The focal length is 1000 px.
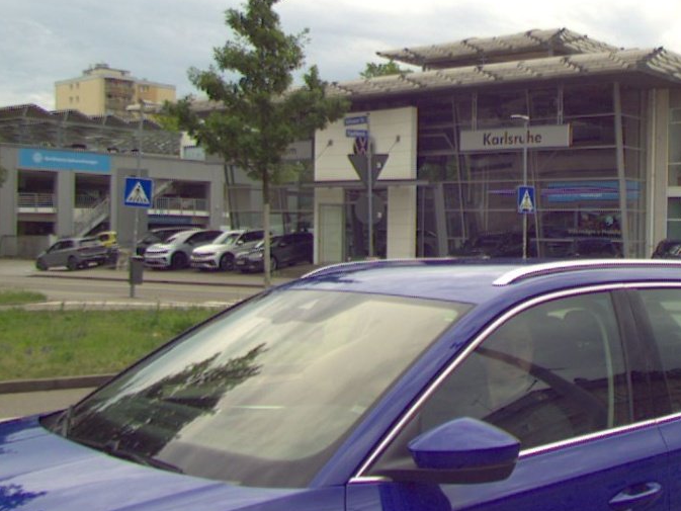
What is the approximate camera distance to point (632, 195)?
120 ft

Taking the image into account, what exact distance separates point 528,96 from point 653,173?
5.33m

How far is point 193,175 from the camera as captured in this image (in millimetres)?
79842

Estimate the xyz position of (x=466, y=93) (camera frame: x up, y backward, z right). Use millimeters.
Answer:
(6108, -38941, 5031)

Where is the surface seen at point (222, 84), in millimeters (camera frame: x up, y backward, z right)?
(2793, -17267, -1951)

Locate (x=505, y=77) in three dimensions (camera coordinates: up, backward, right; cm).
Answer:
(613, -3549, 597)

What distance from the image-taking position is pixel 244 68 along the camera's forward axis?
1619 cm

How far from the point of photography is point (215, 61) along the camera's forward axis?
56.7ft

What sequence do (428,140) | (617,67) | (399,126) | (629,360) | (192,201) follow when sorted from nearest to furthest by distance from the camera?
(629,360) → (617,67) → (399,126) → (428,140) → (192,201)

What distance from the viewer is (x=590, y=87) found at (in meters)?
39.1

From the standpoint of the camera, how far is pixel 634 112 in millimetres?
36335

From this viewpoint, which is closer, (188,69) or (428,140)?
(188,69)

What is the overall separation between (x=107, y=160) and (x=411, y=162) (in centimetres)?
4027

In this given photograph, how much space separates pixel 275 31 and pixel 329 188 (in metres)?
25.7

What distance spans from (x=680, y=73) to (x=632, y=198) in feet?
16.4

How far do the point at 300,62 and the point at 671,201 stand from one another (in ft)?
76.4

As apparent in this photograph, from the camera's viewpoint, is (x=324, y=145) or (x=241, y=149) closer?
(x=241, y=149)

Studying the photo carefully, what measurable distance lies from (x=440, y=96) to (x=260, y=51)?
26688 millimetres

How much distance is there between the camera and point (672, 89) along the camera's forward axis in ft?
117

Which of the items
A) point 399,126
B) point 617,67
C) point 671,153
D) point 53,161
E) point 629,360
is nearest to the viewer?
point 629,360

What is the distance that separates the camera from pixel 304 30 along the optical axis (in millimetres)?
17064

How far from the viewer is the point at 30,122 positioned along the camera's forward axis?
7857 cm

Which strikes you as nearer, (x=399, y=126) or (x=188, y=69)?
(x=188, y=69)
